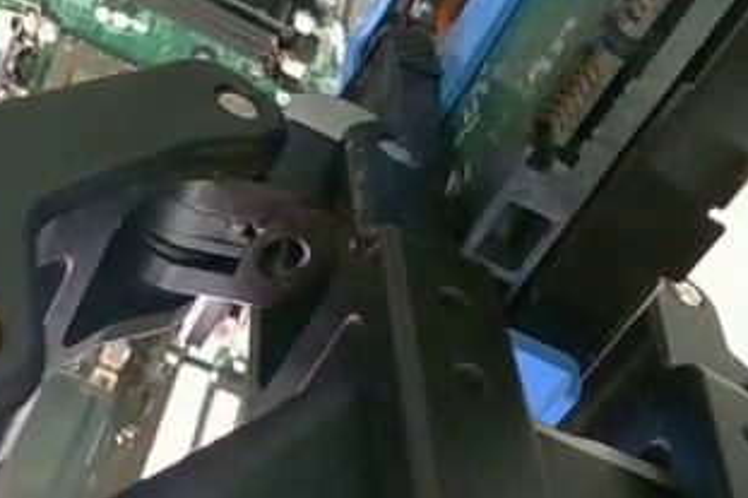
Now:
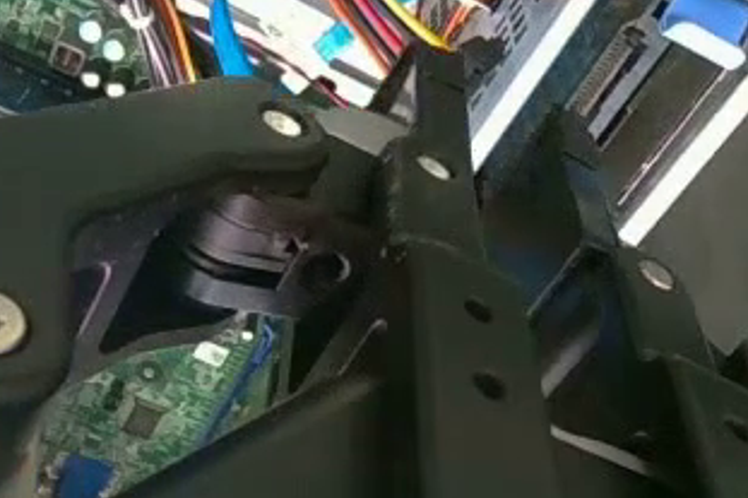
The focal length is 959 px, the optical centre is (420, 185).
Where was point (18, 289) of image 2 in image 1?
on the gripper
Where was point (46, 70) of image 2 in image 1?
out of view
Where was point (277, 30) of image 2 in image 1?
out of view
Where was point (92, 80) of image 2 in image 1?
out of view
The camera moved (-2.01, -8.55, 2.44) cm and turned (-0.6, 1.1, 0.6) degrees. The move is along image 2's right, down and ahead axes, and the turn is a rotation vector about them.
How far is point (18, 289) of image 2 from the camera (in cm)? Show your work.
Match in image 1: it moves with the camera, so can't triangulate
Depth ≈ 7.0 cm
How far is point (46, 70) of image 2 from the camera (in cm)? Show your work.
Match in image 1: out of view, so can't triangulate
Depth ≈ 33.9 cm
